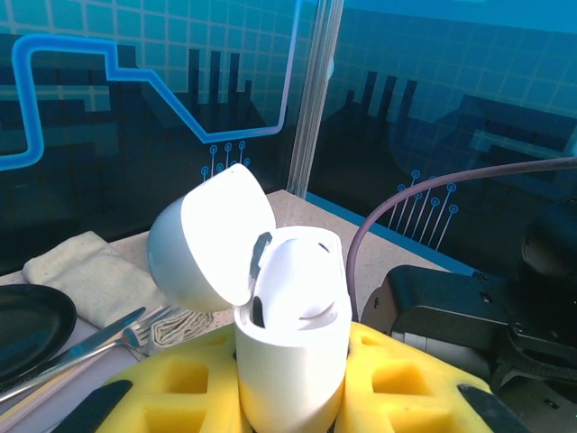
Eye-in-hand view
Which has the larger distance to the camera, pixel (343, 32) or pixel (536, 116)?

pixel (343, 32)

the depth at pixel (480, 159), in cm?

62.7

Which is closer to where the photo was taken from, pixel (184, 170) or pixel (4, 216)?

pixel (4, 216)

